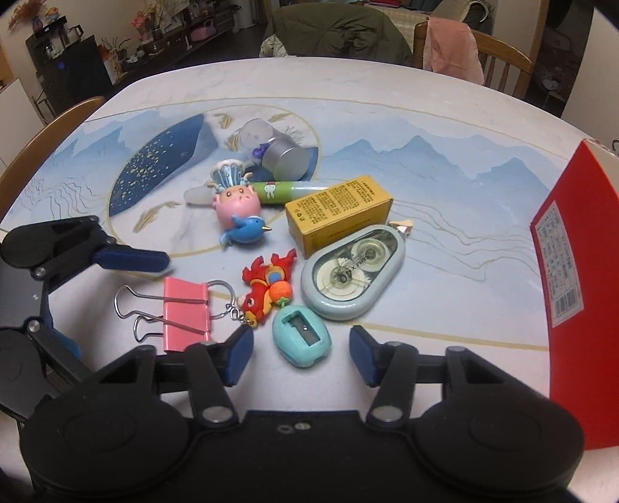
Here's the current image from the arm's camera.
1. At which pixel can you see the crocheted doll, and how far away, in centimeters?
This photo doesn't show any crocheted doll.
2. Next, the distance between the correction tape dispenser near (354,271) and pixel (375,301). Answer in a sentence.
My estimate is 2.5 cm.
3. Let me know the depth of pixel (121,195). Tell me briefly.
Around 27.6 cm.
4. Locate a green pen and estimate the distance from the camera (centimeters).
(279,190), 22.7 cm
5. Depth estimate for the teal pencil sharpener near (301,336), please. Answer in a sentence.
I'd say 16.7 cm.
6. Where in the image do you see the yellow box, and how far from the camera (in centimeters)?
(337,209), 19.5 cm
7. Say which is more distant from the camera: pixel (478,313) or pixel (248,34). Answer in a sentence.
Pixel (248,34) sits farther back.
